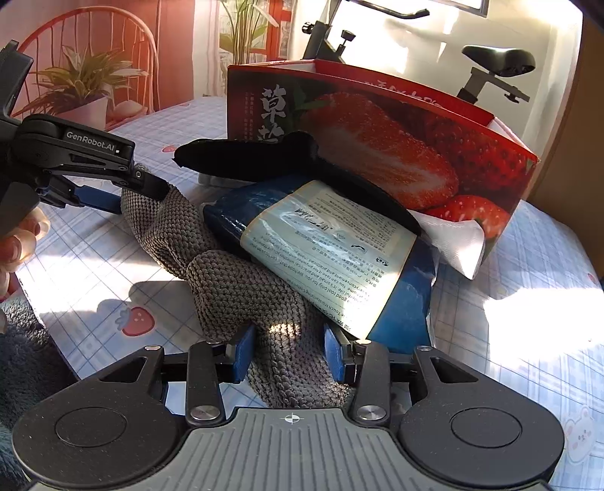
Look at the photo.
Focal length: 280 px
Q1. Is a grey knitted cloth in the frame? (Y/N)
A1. Y

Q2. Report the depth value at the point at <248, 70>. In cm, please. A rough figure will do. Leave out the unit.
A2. 23

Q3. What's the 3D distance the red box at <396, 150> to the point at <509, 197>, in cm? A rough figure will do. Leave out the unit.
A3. 11

